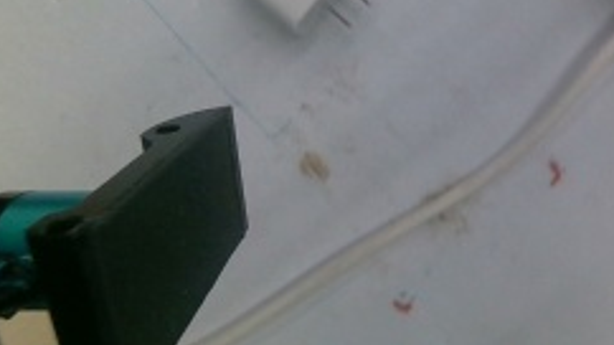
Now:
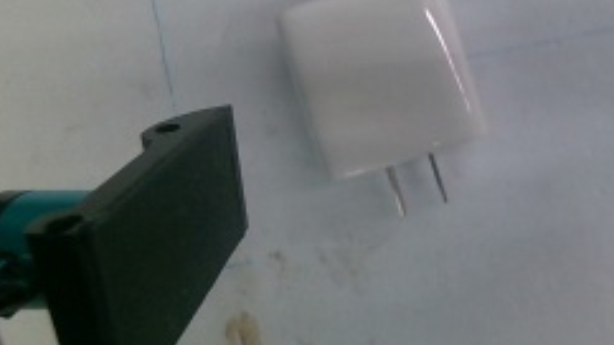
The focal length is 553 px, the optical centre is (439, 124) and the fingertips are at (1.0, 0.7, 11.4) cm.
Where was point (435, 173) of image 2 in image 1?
[362, 0]
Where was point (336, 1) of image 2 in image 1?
out of view
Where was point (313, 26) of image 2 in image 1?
out of view
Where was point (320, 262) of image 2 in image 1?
[330, 95]
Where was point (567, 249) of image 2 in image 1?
out of view
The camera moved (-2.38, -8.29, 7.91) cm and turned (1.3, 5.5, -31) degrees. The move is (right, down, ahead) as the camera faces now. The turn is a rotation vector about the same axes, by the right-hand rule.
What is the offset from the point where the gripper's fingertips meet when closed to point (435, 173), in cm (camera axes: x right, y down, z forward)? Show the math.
In image 1: (362, 0)
Lens distortion: small
With the camera's turn undone = (362, 0) rotated by (-1.3, -5.5, 31) degrees = (383, -25)
Parallax in y = -25 − 173 = -198 px
Pixels from centre = -25 − 124 = -149 px
Depth = (focal length × move down − pixels from centre × move ahead) / parallax = (553 × (-8.29) − (-149) × 7.91) / (-198) = (-4584.37 − (-1178.59)) / (-198) = -3405.78 / (-198) = 17.2 cm
Right of the camera = (x − centre x) × depth / focal length = (435 − 439) × 17.2 / 553 = -0.1 cm
Down from the camera = (y − centre y) × depth / focal length = (173 − 124) × 17.2 / 553 = 1.5 cm
From the fingertips = (right, down, depth) − fingertips = (-0.1, 1.5, 17.2) − (1.0, 0.7, 11.4) = (-1.1, 0.8, 5.8) cm
If I closed now, would that point be between the fingertips? no
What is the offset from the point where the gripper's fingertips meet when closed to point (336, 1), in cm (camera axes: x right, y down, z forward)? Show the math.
In image 1: out of view, so can't triangulate
Estimated depth ≈ 14.8 cm
Right of the camera = (x − centre x) × depth / focal length = (336 − 439) × 14.8 / 553 = -2.8 cm
Down from the camera = (y − centre y) × depth / focal length = (1 − 124) × 14.8 / 553 = -3.3 cm
From the fingertips = (right, down, depth) − fingertips = (-2.8, -3.3, 14.8) − (1.0, 0.7, 11.4) = (-3.8, -4.0, 3.4) cm
If I closed now, would that point be between the fingertips? no
